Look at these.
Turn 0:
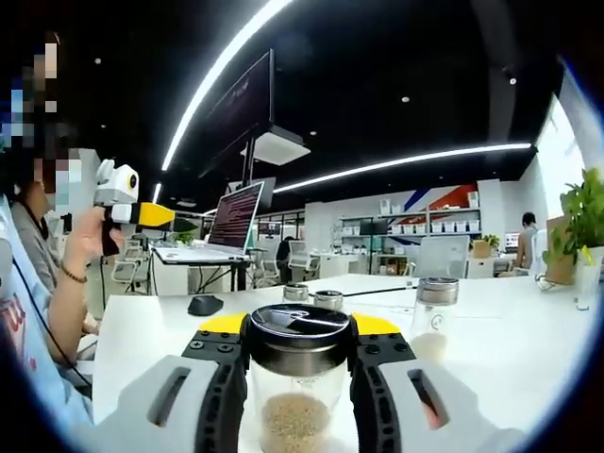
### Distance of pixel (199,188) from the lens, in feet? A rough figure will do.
I'd estimate 17 ft.

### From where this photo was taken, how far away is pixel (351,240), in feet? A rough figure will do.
About 18 ft.

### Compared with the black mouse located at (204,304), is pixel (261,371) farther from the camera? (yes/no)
No.

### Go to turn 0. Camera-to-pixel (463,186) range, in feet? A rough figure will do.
The depth is 12 ft.

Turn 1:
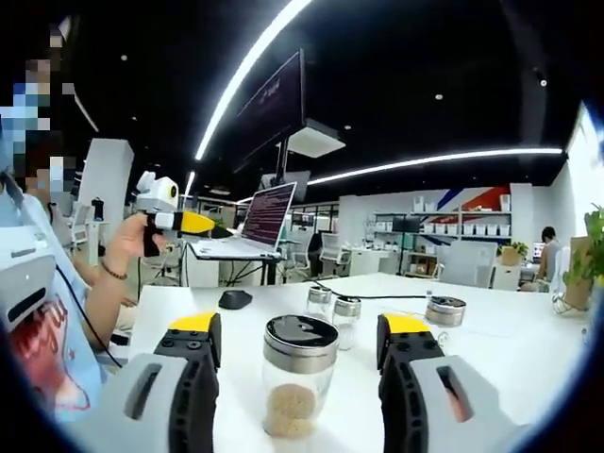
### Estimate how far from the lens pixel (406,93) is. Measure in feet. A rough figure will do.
I'd estimate 6 ft.

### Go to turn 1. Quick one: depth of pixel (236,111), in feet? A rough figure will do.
Roughly 9 ft from the viewpoint.

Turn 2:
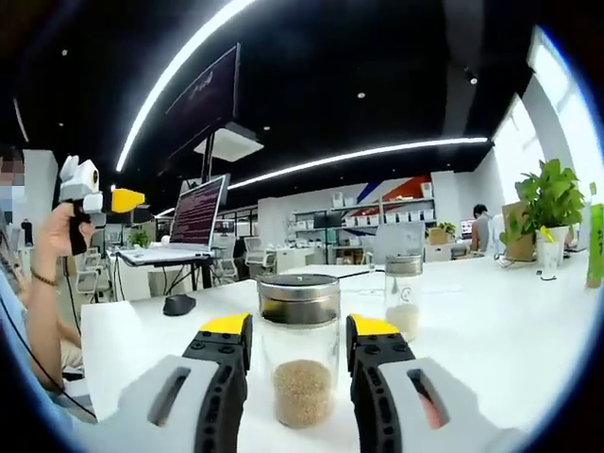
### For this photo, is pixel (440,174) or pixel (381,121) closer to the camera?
That's pixel (381,121).

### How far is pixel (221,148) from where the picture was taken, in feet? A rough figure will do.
10 ft from the camera.

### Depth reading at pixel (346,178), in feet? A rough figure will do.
Estimated at 18 ft.

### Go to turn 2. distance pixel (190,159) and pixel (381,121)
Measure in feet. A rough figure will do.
That's roughly 13 ft.

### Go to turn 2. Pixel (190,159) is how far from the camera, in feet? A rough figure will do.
12 ft, roughly.

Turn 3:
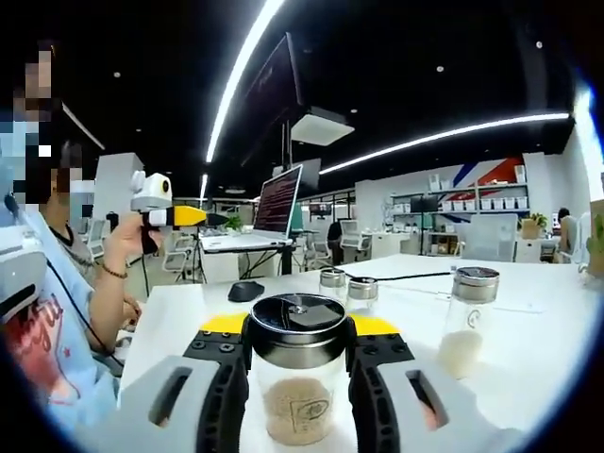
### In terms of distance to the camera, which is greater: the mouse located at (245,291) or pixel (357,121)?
It's pixel (357,121).

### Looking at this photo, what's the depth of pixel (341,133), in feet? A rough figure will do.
About 10 ft.

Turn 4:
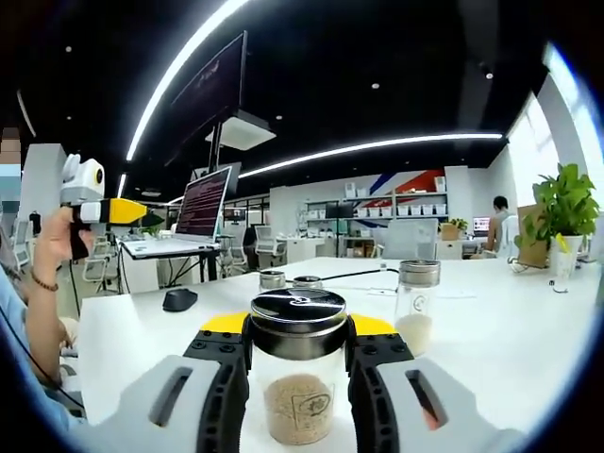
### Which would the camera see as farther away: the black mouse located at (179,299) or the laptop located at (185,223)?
The laptop is more distant.

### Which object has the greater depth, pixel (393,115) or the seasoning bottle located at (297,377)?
Pixel (393,115), I'd say.

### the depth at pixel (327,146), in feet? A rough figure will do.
Roughly 13 ft.

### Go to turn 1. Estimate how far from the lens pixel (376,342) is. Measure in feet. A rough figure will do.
1 ft or so.

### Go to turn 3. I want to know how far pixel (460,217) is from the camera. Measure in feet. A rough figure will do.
Maybe 12 ft.

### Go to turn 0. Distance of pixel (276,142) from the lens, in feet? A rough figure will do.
10 ft from the camera.

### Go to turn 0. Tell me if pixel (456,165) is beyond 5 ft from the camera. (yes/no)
Yes.

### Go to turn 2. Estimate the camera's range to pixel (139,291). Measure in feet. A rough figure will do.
4 ft, roughly.

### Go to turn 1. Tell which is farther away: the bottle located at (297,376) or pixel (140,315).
The farther one is pixel (140,315).

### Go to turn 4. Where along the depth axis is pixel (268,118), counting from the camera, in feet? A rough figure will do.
About 10 ft.

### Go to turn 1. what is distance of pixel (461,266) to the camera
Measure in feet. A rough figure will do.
Somewhere near 3 ft.

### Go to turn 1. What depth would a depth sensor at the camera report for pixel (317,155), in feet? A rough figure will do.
Somewhere near 12 ft.

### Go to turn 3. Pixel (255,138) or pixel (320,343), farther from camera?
Farther: pixel (255,138)

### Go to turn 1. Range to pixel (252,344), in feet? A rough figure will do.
Maybe 1 ft.

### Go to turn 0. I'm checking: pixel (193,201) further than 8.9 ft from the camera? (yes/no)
Yes.

